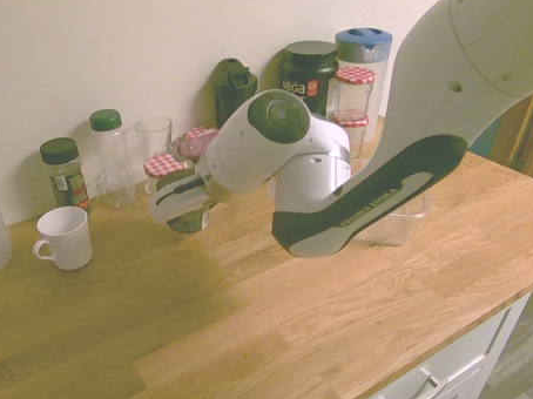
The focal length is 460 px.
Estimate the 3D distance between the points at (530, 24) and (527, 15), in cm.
0.5
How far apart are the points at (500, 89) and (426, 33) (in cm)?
6.7
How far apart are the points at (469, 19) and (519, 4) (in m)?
0.030
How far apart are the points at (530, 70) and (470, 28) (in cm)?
4.6
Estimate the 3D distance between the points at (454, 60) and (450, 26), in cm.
2.3
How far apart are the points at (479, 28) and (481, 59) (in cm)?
1.9
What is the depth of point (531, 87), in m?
0.301
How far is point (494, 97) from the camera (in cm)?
31.5
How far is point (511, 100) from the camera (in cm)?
31.3
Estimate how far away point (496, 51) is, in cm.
29.4
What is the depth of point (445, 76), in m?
0.325
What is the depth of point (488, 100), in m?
0.318
